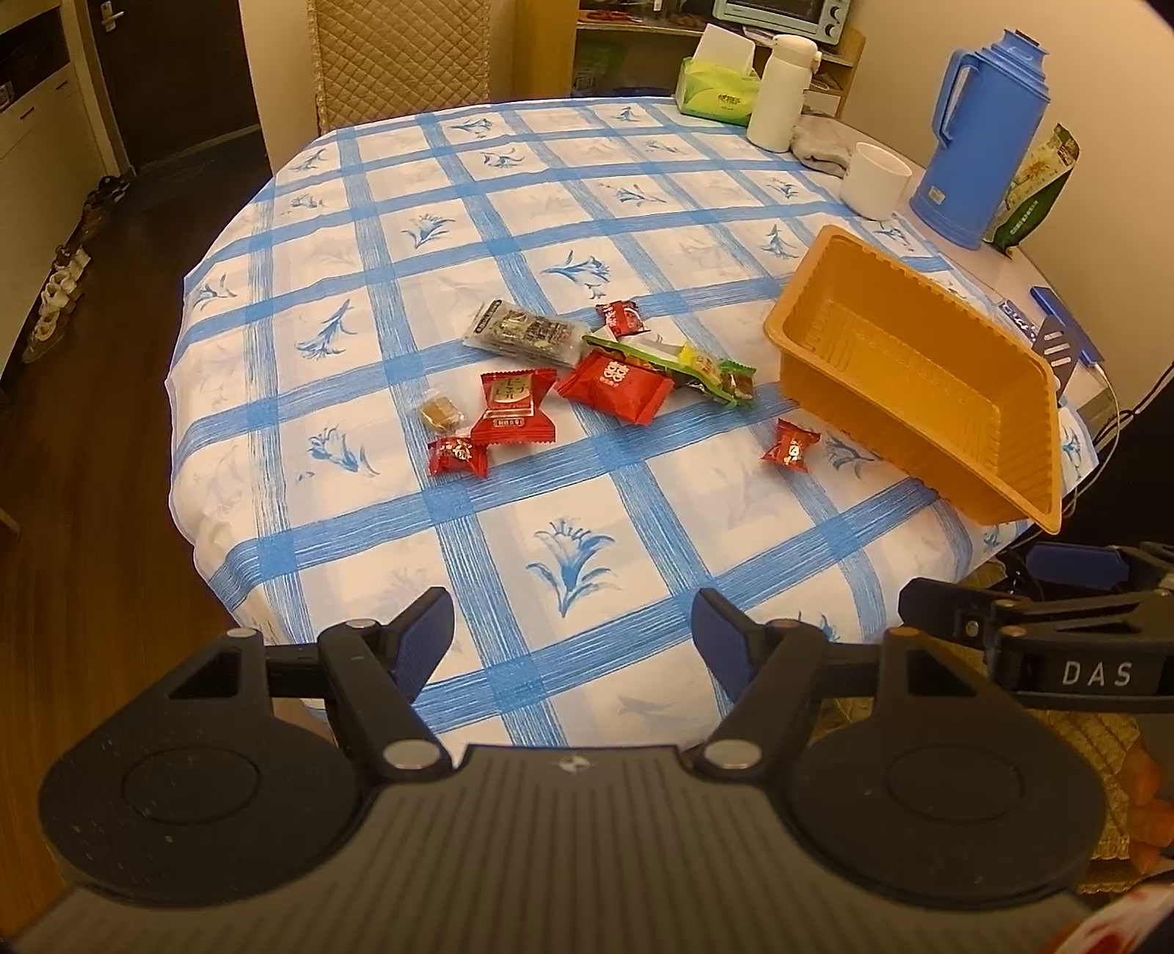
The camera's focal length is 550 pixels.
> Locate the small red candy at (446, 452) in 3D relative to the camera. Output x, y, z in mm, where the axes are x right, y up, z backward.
(-76, 7, -324)
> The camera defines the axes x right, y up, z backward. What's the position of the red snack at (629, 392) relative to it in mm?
(37, 47, -352)
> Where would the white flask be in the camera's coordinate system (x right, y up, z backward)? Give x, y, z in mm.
(298, 547, -547)
